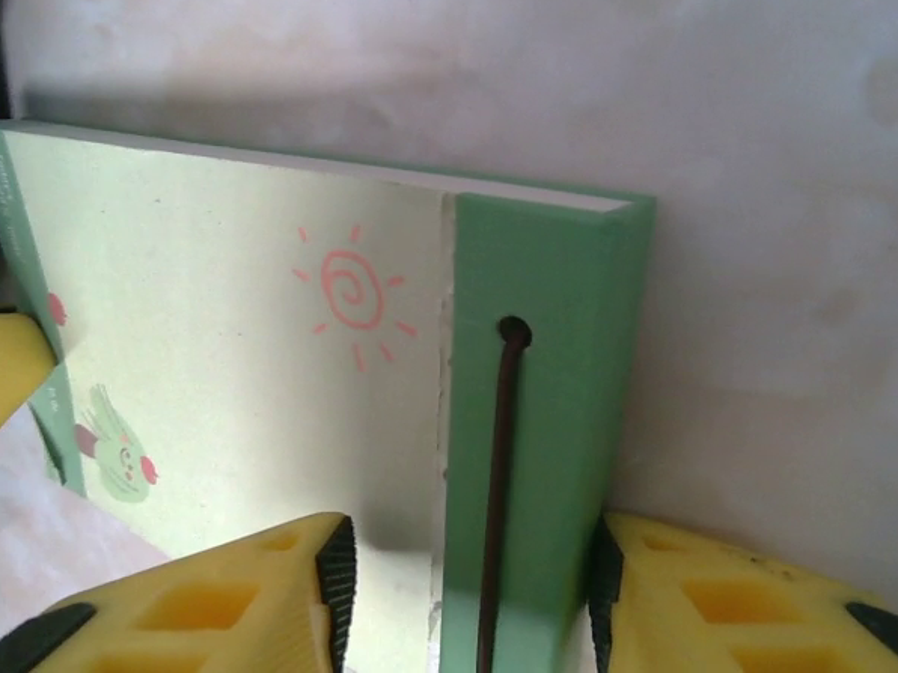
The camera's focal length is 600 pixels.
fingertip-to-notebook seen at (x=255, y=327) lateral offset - 0.035 metres to the left
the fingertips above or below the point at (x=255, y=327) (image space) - below
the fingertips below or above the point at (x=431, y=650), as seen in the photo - above
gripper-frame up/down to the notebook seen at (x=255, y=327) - 0.029 metres up
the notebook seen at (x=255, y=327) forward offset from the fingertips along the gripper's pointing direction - 0.017 metres
